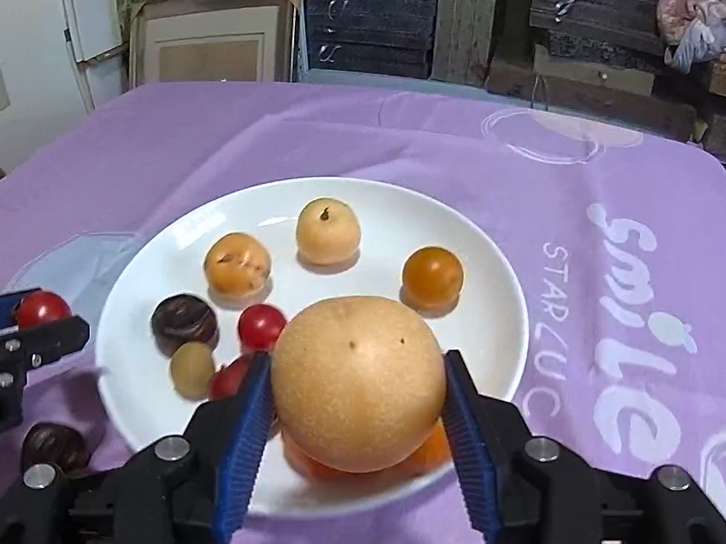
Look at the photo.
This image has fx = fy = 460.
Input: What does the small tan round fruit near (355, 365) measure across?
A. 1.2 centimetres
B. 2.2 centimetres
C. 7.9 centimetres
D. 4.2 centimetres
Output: D. 4.2 centimetres
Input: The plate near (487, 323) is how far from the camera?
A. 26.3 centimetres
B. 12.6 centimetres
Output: A. 26.3 centimetres
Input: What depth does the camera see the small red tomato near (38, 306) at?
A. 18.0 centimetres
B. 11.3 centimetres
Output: A. 18.0 centimetres
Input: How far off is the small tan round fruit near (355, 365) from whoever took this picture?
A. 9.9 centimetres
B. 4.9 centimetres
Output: A. 9.9 centimetres
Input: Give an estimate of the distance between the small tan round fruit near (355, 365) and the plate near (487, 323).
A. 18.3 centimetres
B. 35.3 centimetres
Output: A. 18.3 centimetres
